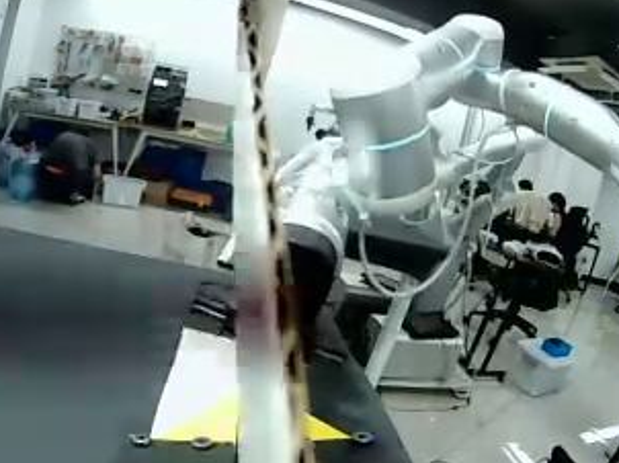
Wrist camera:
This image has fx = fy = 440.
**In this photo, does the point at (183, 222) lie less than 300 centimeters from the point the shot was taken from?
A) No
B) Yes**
A

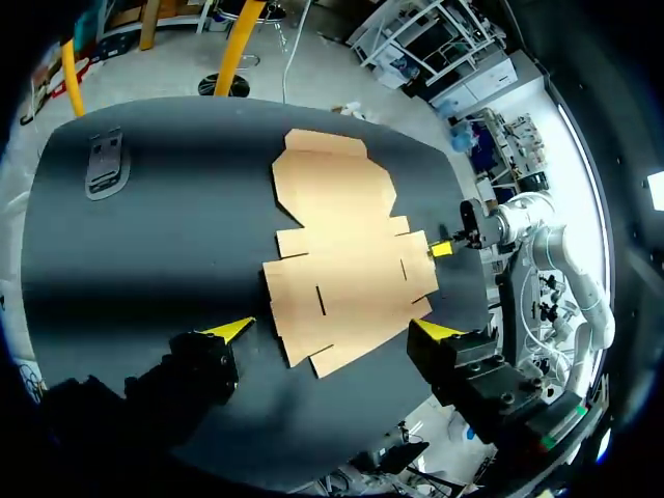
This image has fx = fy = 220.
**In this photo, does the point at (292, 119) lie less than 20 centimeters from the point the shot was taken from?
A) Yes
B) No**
B

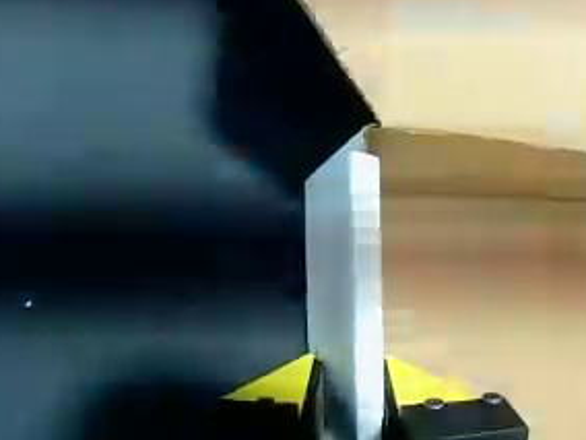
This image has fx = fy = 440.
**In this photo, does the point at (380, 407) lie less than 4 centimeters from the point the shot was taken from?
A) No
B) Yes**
A

